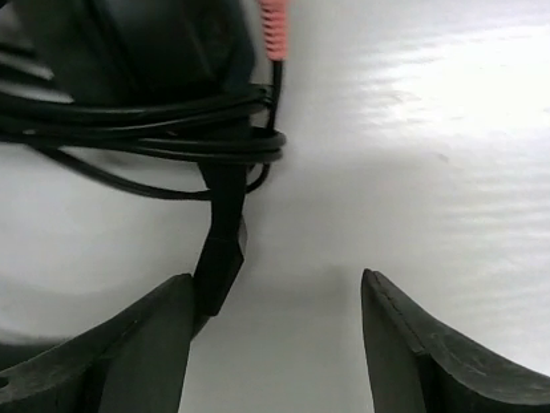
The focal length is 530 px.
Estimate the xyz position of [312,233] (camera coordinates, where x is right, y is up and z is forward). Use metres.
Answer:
(0.013, -0.009, 0.177)

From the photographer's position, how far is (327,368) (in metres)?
0.181

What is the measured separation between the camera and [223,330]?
186 millimetres

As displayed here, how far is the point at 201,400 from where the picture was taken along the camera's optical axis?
19.1 cm

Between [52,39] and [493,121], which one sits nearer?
[52,39]

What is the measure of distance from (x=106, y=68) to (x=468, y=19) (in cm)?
10.8

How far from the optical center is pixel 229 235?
160 mm

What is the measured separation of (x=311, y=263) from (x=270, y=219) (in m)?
0.020

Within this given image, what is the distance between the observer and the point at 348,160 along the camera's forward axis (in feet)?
0.565

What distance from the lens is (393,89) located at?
16.7cm

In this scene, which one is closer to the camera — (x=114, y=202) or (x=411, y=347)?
(x=411, y=347)

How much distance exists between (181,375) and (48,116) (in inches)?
3.12

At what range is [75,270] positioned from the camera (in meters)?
0.195

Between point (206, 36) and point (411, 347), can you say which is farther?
point (206, 36)

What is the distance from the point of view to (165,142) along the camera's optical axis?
14.4 centimetres

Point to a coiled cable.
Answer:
[134,130]

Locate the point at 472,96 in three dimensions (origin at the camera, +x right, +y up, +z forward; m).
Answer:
(0.062, 0.035, 0.163)

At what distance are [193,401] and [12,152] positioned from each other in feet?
0.369
